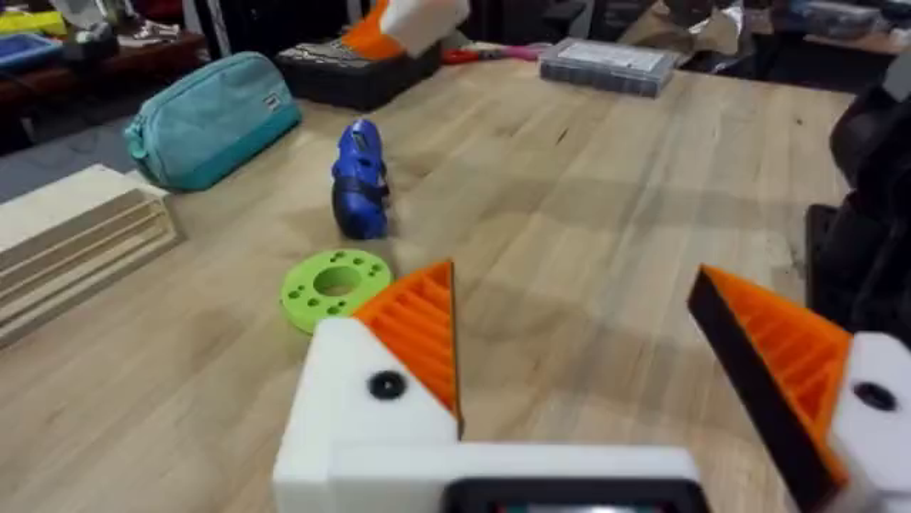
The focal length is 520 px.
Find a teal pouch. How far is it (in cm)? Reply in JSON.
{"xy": [207, 123], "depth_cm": 57.3}
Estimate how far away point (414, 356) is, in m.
0.163
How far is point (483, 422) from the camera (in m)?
0.336
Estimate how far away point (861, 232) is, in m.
0.395
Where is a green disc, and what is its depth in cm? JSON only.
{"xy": [330, 284], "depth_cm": 43.4}
